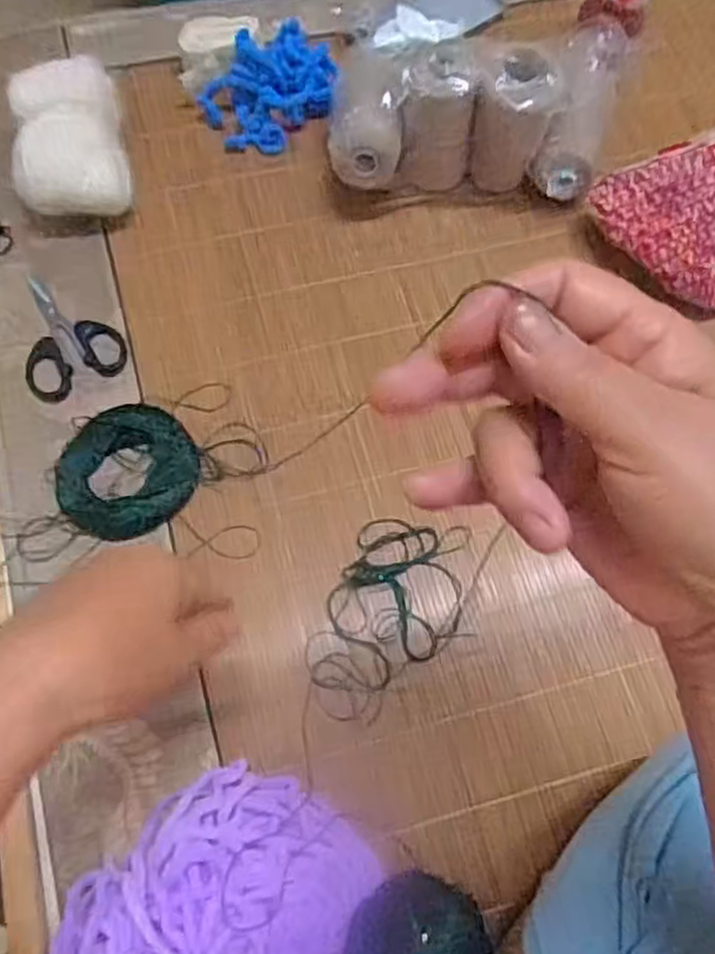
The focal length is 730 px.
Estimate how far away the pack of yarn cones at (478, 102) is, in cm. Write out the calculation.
Endpoints: (333, 101), (614, 114)
Physical size ≈ 22.6 cm
Size in pixels = √((614 - 333)² + (114 - 101)²) = 281 px
Distance from the camera = focal length · physical size / size in pixels = 730 · 22.6 / 281 = 58.7 cm
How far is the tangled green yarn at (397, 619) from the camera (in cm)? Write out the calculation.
Endpoints: (437, 527), (340, 720)
Physical size ≈ 15.3 cm
Size in pixels = √((437 - 340)² + (720 - 527)²) = 216 px
Distance from the camera = focal length · physical size / size in pixels = 730 · 15.3 / 216 = 51.7 cm
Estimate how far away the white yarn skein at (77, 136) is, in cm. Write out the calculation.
Endpoints: (71, 57), (71, 218)
Physical size ≈ 12.9 cm
Size in pixels = 218 - 57 = 161 px
Distance from the camera = focal length · physical size / size in pixels = 730 · 12.9 / 161 = 58.5 cm
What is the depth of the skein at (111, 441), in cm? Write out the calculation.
Endpoints: (54, 472), (202, 472)
Physical size ≈ 10.8 cm
Size in pixels = 202 - 54 = 148 px
Distance from the camera = focal length · physical size / size in pixels = 730 · 10.8 / 148 = 53.3 cm
